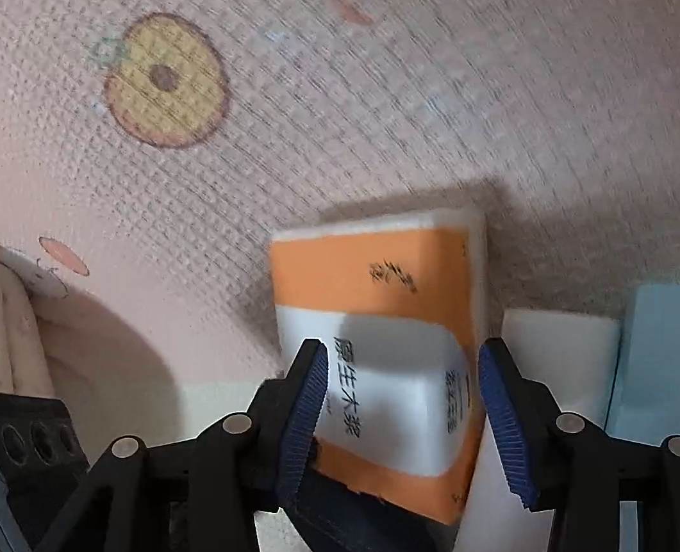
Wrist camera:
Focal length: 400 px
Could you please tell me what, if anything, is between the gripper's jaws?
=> An orange and white tissue-style packet
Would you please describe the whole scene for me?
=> Two black gripper fingers with ridged blue inner pads reach in from the bottom, on either side of an orange and white packet with dark Chinese characters. Behind it is a pale pink textured fabric printed with cartoon shapes, including a yellow ring like a donut. A white item and a light blue item are on the right, and something dark lies below the packet.
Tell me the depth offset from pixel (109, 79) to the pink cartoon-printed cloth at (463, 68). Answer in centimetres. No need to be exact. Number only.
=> -3
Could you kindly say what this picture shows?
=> It shows a black gripper with blue pads positioned around an orange and white packet with Chinese writing, against a pale pink printed fabric.
